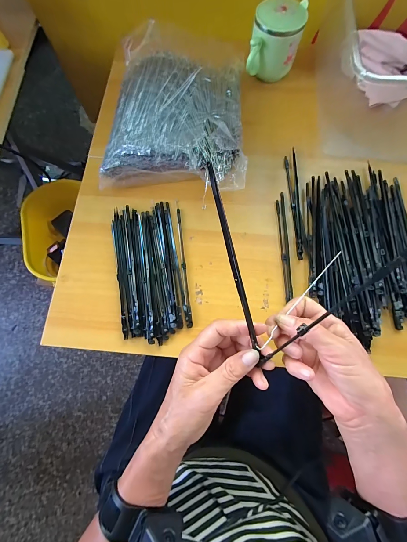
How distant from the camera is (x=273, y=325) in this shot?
24.6 cm

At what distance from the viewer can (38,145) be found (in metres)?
1.004

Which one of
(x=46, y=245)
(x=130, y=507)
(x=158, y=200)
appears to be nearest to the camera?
(x=130, y=507)

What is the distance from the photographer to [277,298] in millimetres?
337

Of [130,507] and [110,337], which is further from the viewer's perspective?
[110,337]

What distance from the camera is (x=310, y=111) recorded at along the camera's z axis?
416mm

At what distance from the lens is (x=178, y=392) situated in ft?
0.750

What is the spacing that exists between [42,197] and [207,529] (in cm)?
66.5

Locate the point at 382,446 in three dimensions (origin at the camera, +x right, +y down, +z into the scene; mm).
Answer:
(154, 151, 213)

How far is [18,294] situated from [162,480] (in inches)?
35.22

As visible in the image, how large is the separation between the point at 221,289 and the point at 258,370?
130 mm

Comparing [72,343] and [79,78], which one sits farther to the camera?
[79,78]

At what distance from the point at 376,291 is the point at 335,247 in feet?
0.248

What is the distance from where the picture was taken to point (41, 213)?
0.569 meters

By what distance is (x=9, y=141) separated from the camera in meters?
0.626

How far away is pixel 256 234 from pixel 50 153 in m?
1.046

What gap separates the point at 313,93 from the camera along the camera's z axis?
0.426 m

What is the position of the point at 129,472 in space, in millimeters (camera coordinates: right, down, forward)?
(-72, 195, 238)

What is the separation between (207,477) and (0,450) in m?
0.792

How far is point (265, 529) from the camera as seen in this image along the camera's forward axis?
0.259 meters

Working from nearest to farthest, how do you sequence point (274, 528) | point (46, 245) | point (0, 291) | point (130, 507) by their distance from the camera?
point (130, 507) < point (274, 528) < point (46, 245) < point (0, 291)

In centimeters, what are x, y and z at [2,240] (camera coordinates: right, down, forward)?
(-74.2, -11.1, 91.3)

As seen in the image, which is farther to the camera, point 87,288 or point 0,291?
point 0,291
